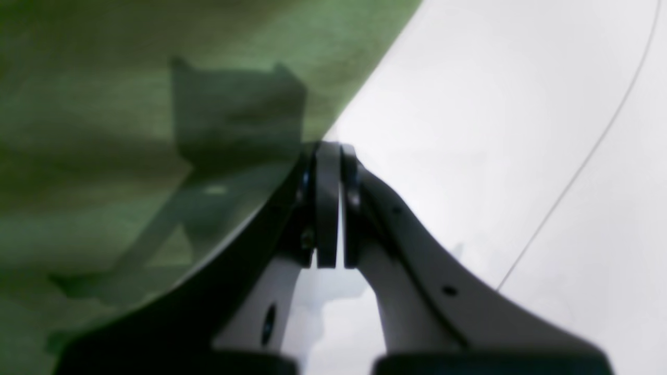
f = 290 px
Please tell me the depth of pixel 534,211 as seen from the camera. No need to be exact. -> Pixel 534,211 appears at a camera distance of 14 centimeters.
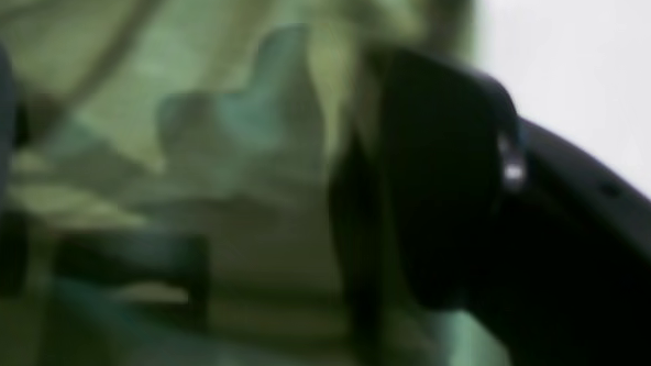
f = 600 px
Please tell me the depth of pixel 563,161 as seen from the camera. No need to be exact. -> Pixel 563,161 appears at a camera distance of 8 centimeters.
